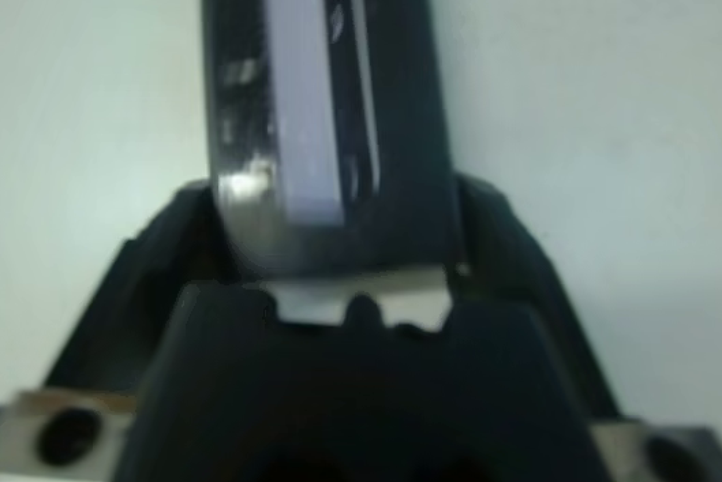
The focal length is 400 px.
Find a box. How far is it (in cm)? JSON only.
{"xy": [332, 167], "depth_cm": 9.2}
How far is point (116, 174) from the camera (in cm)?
12.8
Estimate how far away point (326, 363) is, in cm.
4.8
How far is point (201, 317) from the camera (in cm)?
5.2
